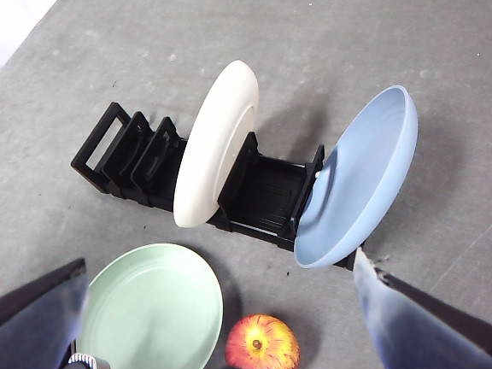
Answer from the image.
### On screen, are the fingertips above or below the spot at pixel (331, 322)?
above

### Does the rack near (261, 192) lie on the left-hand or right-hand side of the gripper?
right

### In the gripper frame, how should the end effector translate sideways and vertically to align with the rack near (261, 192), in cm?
right 5.0 centimetres / down 11.0 centimetres

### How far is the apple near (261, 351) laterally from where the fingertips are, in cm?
right 3.5 centimetres

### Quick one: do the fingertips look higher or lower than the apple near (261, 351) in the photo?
higher

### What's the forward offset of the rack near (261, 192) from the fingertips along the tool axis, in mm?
~365 millimetres

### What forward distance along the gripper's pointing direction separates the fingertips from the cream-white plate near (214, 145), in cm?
~22.6 centimetres

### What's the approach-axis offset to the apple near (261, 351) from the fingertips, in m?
~0.172 metres

